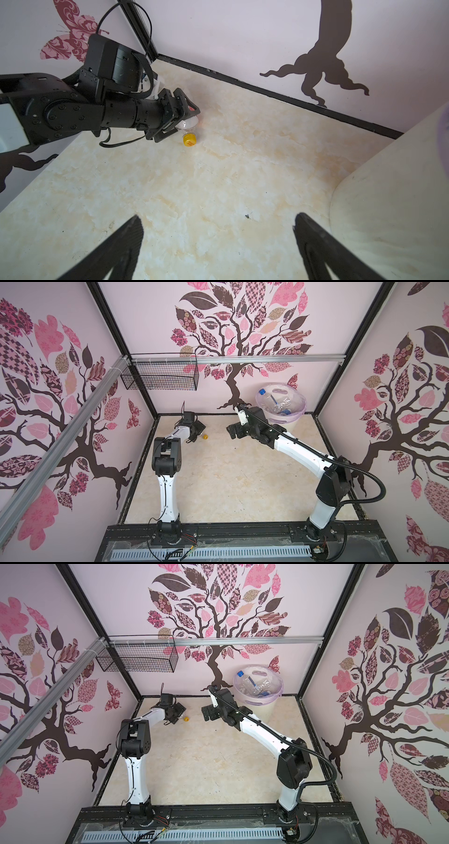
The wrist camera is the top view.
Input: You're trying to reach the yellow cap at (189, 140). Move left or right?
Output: left
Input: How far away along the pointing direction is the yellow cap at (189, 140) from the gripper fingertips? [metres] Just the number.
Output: 0.274
